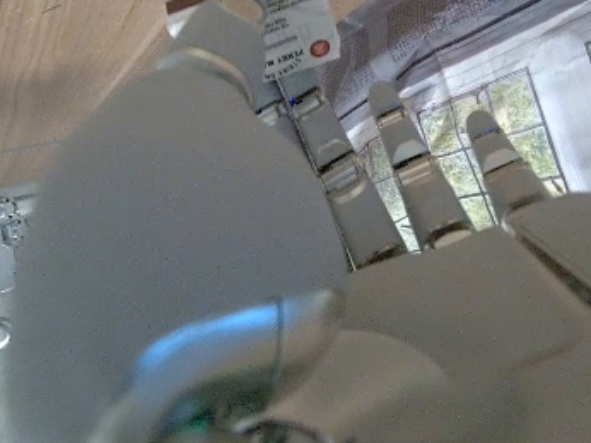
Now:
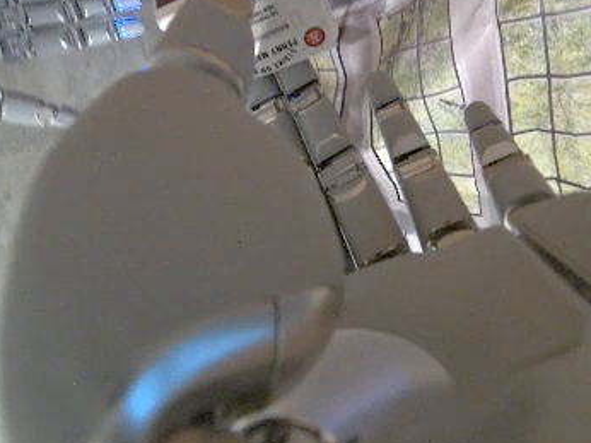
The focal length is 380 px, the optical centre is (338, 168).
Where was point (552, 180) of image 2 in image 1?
hidden
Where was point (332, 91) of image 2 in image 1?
hidden
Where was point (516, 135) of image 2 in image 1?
hidden
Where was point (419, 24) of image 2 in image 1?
[371, 167]
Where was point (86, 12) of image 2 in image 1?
hidden
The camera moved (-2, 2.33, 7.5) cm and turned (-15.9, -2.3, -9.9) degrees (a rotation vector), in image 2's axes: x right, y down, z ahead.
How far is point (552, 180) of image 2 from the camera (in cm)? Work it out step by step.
In image 1: hidden, so can't triangulate
Depth by eye ≈ 52.1 cm
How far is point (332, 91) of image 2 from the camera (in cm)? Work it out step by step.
In image 1: hidden, so can't triangulate
Depth by eye ≈ 74.2 cm
